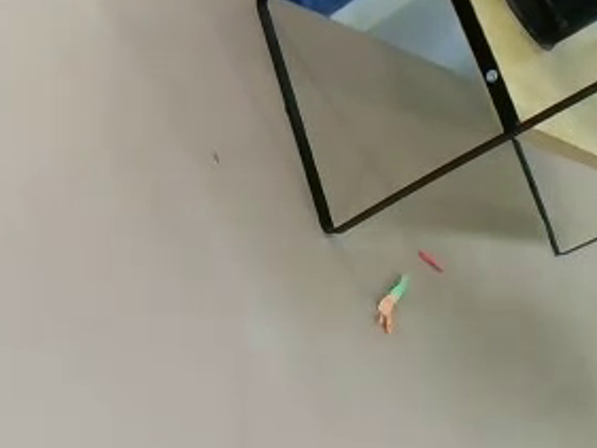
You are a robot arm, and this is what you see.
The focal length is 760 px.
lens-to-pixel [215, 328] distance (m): 0.450
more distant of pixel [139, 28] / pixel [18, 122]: pixel [139, 28]
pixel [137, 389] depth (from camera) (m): 0.388
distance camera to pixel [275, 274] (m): 0.513
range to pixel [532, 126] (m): 0.445
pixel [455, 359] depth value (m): 0.626
